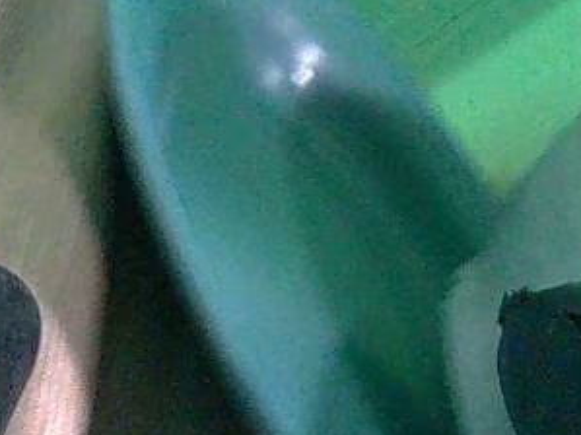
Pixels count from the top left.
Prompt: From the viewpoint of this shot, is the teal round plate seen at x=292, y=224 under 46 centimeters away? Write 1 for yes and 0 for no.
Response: 1

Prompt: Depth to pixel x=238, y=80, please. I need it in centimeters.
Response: 23.0 centimeters

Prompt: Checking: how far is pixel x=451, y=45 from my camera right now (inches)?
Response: 14.8 inches

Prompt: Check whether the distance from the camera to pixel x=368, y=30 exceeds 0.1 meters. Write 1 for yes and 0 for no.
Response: 1

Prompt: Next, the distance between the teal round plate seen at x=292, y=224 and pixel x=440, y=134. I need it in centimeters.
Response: 12.0 centimeters

